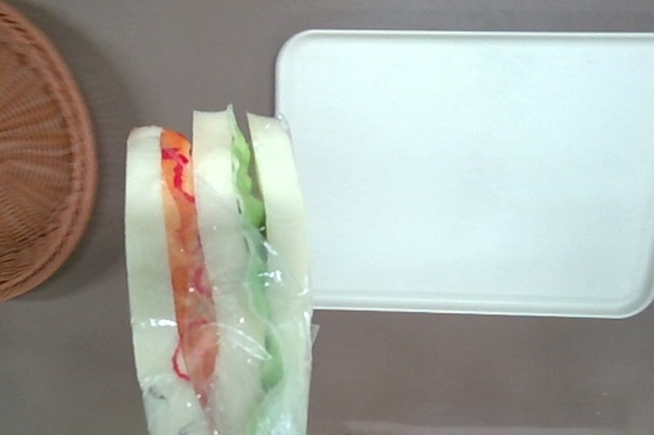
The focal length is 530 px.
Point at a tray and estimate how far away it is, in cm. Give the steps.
Pixel: (490, 173)
Edge pixels: (488, 312), (492, 33)
Apparent size = √((492 − 488)² + (312 − 33)²) = 279 px
True size ≈ 26.7 cm
Distance from the camera = focal length × true size ÷ apparent size = 530 × 26.7 ÷ 279 = 50.7 cm
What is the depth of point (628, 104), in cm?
48.2
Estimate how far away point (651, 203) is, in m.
0.506
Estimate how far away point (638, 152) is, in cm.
49.4
